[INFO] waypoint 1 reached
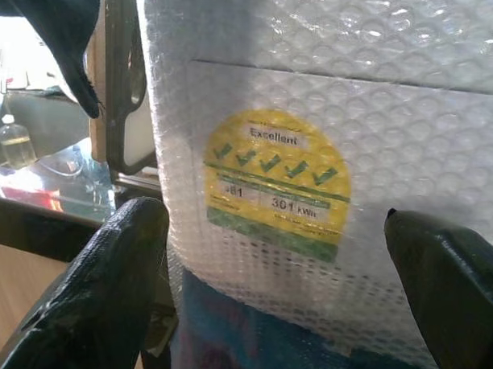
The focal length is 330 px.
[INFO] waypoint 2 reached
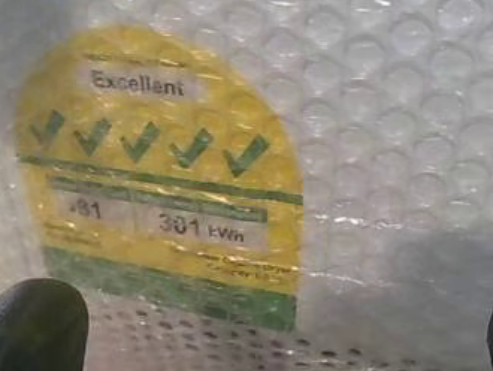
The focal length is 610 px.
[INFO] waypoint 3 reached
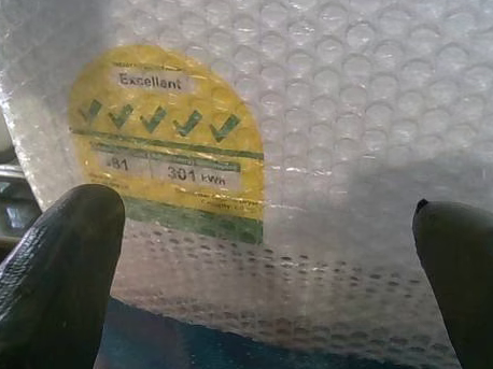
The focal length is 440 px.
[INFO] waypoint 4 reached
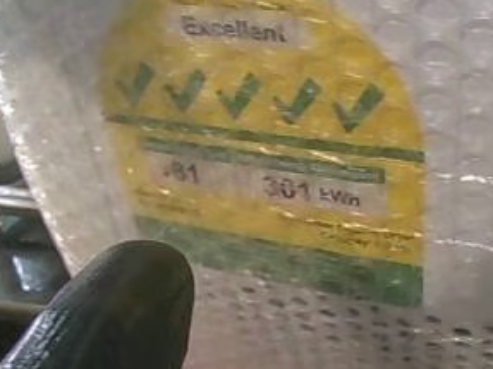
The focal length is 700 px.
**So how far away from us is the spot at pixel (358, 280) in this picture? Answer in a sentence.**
The distance between the lens and the spot at pixel (358, 280) is 178 mm.

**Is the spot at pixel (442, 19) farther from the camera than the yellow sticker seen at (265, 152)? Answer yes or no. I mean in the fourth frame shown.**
no

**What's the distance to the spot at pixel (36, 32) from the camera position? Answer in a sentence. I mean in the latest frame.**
The depth of the spot at pixel (36, 32) is 177 mm.

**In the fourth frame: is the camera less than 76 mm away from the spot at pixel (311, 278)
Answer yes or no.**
no

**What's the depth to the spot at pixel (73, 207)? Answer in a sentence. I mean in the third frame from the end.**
The z-distance from the camera to the spot at pixel (73, 207) is 176 mm.

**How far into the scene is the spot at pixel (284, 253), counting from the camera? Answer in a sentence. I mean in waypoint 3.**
Seen from the camera, the spot at pixel (284, 253) lies at a depth of 184 mm.

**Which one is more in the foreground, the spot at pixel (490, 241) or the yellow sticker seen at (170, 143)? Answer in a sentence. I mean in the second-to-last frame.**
In the depth comparison of the spot at pixel (490, 241) and the yellow sticker seen at (170, 143), the closer one is the spot at pixel (490, 241).

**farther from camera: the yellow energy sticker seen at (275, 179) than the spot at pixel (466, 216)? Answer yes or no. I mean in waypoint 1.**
yes

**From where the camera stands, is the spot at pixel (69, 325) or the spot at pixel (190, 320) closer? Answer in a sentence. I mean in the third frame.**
Checking the spot at pixel (69, 325) against the spot at pixel (190, 320), the one with less depth is the spot at pixel (69, 325).

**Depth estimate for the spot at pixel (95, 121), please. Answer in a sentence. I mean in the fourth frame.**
The camera is separated from the spot at pixel (95, 121) by 185 mm.

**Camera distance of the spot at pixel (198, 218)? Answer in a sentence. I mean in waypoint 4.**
The depth of the spot at pixel (198, 218) is 189 mm.

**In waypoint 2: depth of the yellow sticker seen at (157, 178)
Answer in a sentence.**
The distance between the lens and the yellow sticker seen at (157, 178) is 161 mm.

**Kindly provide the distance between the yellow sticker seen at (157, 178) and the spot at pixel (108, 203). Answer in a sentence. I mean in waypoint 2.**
The distance from the yellow sticker seen at (157, 178) to the spot at pixel (108, 203) is 19 mm.

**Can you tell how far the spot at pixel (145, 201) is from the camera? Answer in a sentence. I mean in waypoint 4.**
Relative to the camera, the spot at pixel (145, 201) sits at a depth of 194 mm.

